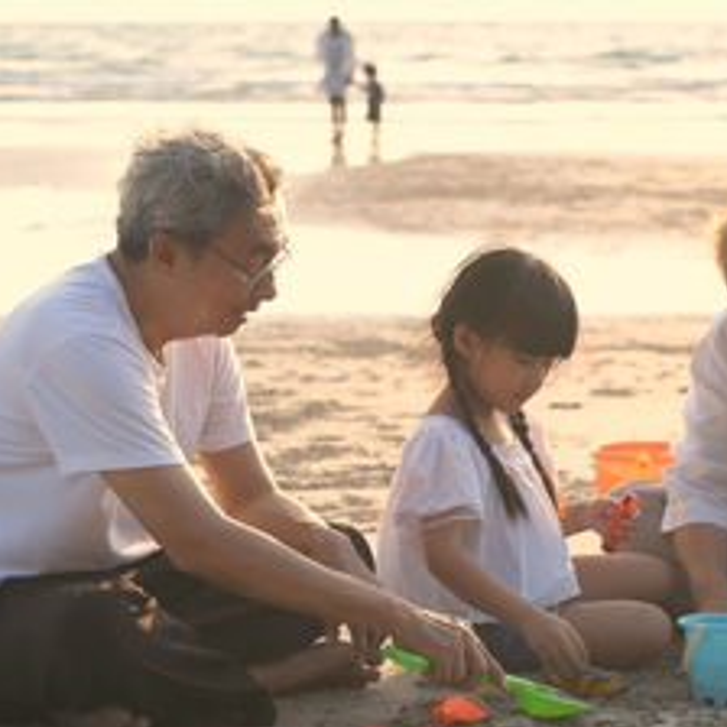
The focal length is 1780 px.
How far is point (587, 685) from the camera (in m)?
3.717
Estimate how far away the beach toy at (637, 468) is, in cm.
502.0
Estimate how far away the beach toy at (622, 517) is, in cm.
410.9
